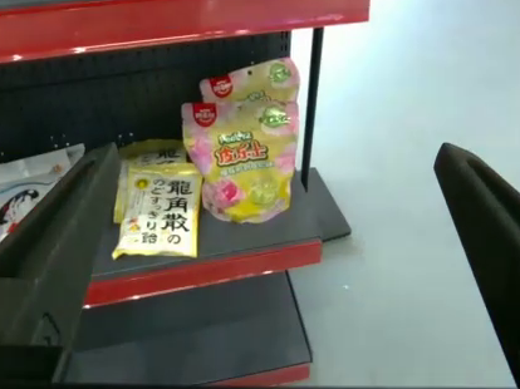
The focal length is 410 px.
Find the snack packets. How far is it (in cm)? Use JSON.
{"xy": [163, 203], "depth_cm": 70.1}
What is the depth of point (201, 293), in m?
1.048
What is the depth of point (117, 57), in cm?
70.6
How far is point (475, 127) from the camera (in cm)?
167.5
